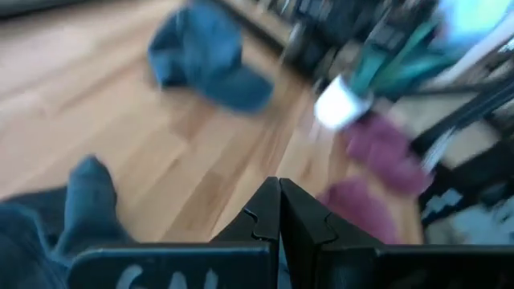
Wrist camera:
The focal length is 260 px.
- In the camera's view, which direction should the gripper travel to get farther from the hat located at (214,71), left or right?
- Right
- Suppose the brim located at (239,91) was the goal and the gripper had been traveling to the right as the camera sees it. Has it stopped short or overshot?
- Overshot
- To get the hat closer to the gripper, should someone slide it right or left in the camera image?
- Right
